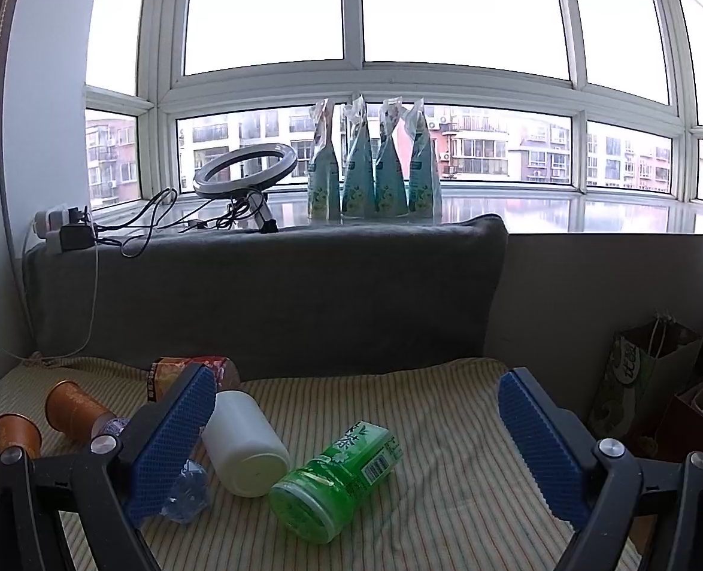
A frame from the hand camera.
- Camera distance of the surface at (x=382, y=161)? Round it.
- approx. 64 centimeters
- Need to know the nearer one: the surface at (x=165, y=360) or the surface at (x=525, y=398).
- the surface at (x=525, y=398)
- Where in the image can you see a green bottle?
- (x=336, y=477)
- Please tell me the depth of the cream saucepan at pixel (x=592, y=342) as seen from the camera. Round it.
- This photo doesn't show any cream saucepan.
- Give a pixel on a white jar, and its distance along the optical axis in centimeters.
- (x=245, y=441), 29 centimeters
